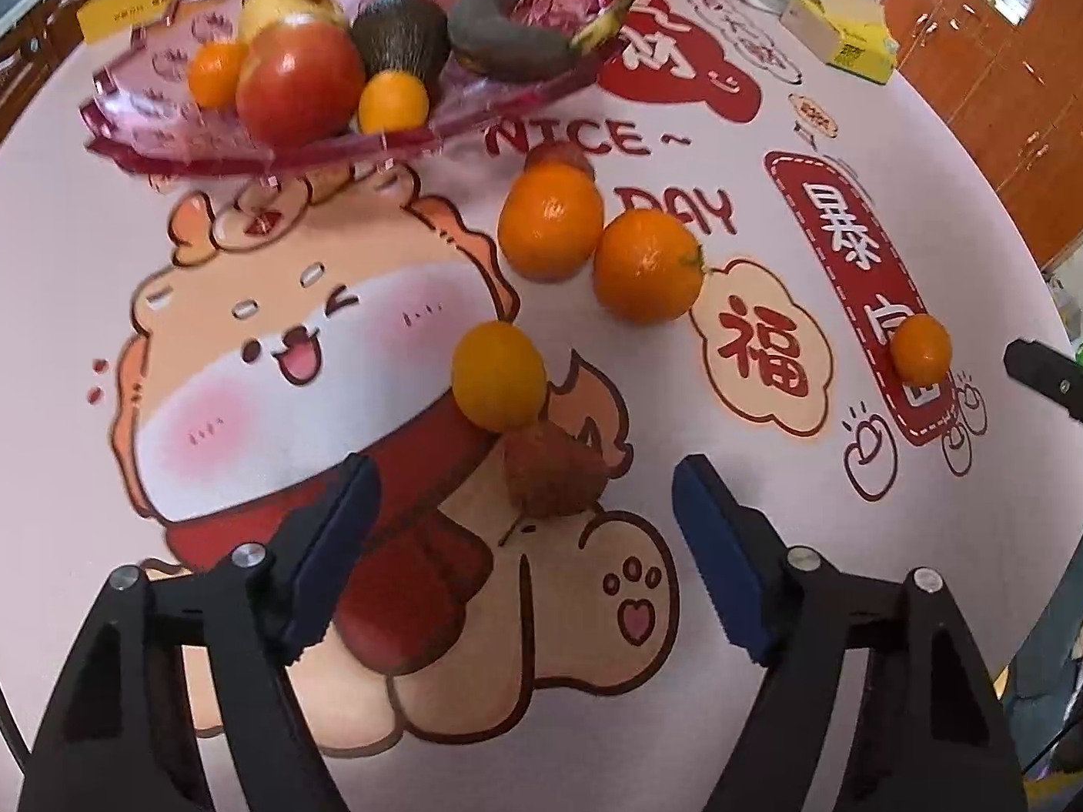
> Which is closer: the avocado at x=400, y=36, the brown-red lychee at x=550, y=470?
The brown-red lychee.
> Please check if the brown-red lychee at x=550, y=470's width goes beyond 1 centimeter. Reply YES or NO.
YES.
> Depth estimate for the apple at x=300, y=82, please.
About 16.2 centimeters.
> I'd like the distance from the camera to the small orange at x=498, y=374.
About 14.4 centimeters.
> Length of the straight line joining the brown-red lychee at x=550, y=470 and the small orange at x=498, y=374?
About 3.3 centimeters.
